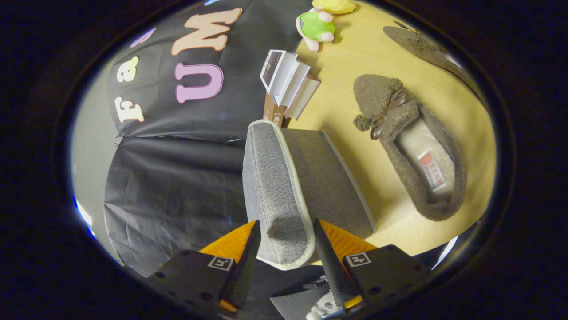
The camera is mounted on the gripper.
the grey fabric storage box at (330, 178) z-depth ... 23.3 centimeters
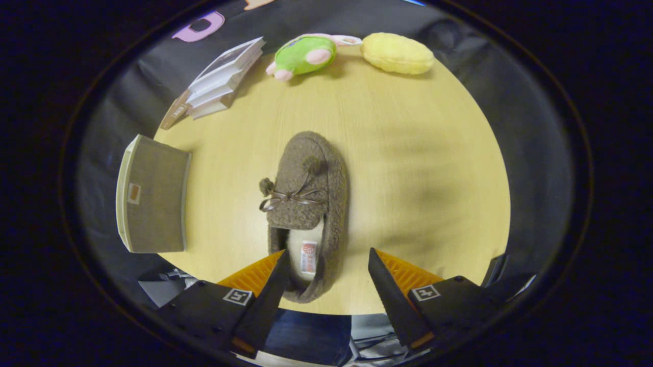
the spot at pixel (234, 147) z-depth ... 29.2 centimeters
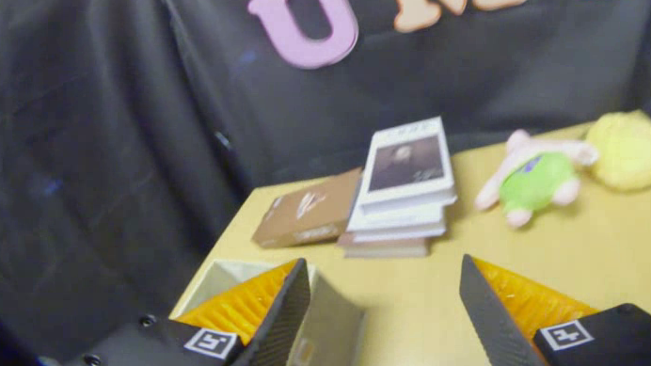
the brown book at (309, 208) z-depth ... 69.0 centimeters
